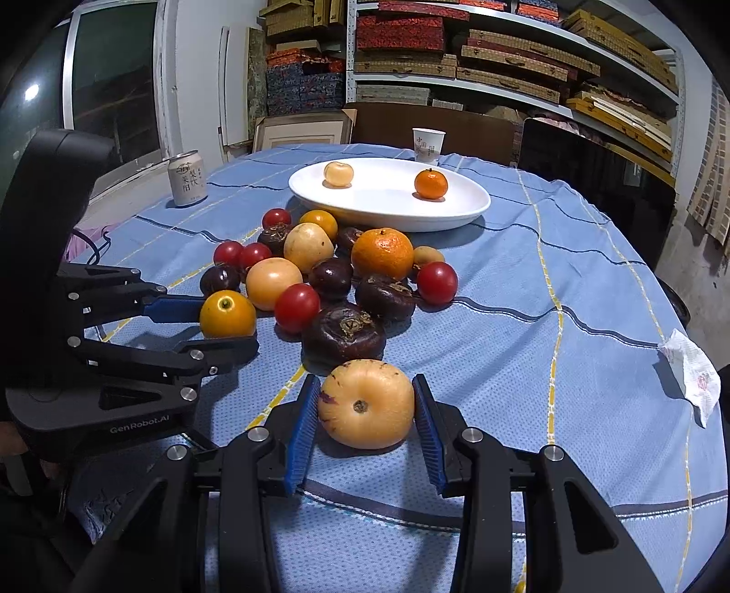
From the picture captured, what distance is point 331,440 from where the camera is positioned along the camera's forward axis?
12.0 cm

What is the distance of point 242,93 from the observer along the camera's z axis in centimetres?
118.8

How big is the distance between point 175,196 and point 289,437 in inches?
18.81

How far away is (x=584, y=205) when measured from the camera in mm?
440

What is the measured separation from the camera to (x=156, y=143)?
3.118 feet

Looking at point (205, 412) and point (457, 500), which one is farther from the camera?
point (205, 412)

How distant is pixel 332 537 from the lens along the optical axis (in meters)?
0.084

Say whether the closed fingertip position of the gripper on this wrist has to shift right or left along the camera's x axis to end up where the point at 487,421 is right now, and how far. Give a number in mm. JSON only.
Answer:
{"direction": "right", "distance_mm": 60}

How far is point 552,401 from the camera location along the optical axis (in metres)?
0.136

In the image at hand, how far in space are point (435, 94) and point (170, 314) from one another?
5.128 ft

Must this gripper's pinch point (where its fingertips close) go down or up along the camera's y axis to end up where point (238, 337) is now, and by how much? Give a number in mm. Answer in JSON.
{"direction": "up", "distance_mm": 22}

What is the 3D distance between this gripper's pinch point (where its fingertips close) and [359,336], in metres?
0.033

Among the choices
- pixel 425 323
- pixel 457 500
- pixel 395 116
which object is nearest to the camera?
pixel 457 500

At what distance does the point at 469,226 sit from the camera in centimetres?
31.3

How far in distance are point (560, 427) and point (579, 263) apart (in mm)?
229

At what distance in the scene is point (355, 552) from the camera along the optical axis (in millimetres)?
78

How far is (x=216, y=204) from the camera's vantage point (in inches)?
14.63

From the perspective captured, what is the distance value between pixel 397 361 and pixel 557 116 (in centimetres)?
157.1

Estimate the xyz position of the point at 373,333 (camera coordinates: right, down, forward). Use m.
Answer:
(0.004, 0.012, 0.156)

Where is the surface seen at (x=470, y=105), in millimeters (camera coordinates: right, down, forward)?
(534, -1067, 1096)

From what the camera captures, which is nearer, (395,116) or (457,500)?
(457,500)

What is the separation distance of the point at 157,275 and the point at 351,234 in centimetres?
20.0

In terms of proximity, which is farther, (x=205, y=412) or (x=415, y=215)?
(x=415, y=215)

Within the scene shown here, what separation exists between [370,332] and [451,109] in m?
1.436

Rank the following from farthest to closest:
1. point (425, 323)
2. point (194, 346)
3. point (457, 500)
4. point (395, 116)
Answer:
point (395, 116) → point (425, 323) → point (194, 346) → point (457, 500)

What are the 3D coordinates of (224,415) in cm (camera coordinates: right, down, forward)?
(-7.6, 5.5, 12.8)

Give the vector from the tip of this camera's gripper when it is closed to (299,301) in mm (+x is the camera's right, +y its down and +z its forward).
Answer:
(-42, -42, 37)
